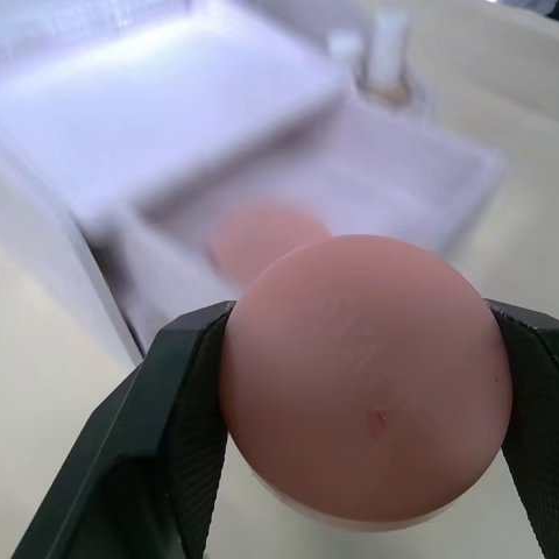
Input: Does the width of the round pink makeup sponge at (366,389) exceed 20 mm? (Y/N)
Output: Y
